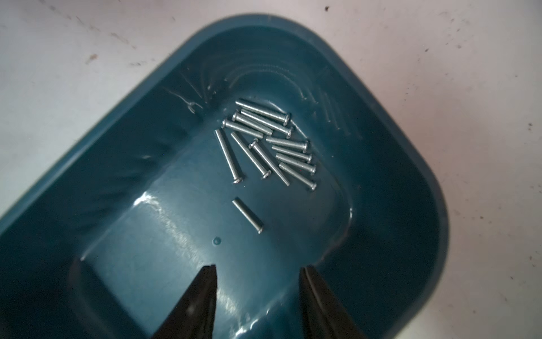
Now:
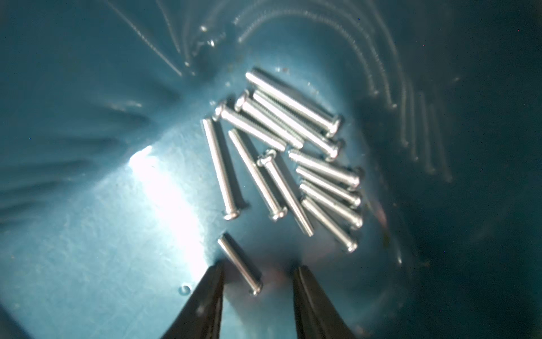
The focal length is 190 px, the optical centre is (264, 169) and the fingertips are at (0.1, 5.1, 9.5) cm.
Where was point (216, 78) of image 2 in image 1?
[219, 107]
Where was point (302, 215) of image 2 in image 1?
[280, 173]
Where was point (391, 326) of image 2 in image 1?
[351, 233]
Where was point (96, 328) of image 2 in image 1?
[160, 282]
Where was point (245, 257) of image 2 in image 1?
[250, 211]
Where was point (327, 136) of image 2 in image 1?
[284, 124]
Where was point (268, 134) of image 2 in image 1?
[252, 130]
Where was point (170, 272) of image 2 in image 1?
[206, 230]
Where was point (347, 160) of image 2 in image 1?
[299, 137]
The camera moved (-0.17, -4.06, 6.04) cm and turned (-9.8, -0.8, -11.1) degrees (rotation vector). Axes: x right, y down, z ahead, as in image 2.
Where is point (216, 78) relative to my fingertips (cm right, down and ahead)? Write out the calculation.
Match in image 1: (219, 107)
Lens distortion: small
Without the rotation = (219, 107) rotated by (9.8, 0.8, 11.1) degrees = (235, 61)
Shift in x = 235 − 216 = 19 px
Pixels from centre = 235 − 264 = -29 px
Depth = (focal length × move right − pixels from centre × move ahead) / shift = (190 × (-0.17) − (-29) × 6.04) / 19 = (-32.3 − (-175.16)) / 19 = 142.86 / 19 = 7.5 cm
Right of the camera ≈ -1.9 cm
Down from the camera ≈ -3.4 cm
Offset = (right, down, depth) − fingertips = (-1.9, -3.4, 7.5) − (0.1, 5.1, 9.5) = (-2.0, -8.5, -2.0) cm
Is that point where the fingertips would close? no
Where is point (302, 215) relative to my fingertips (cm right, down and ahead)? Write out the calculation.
Match in image 1: (280, 173)
Lens distortion: small
Without the rotation = (280, 173) rotated by (9.8, 0.8, 11.1) degrees = (285, 144)
Shift in y = 144 − 215 = -71 px
Pixels from centre = 144 − 169 = -25 px
Depth = (focal length × move down − pixels from centre × move ahead) / shift = (190 × (-4.06) − (-25) × 6.04) / (-71) = (-771.4 − (-151)) / (-71) = -620.4 / (-71) = 8.7 cm
Right of the camera = (x − centre x) × depth / focal length = (302 − 264) × 8.7 / 190 = 1.7 cm
Down from the camera = (y − centre y) × depth / focal length = (215 − 169) × 8.7 / 190 = 2.1 cm
Offset = (right, down, depth) − fingertips = (1.7, 2.1, 8.7) − (0.1, 5.1, 9.5) = (1.6, -3.0, -0.8) cm
Is that point where the fingertips would close? no
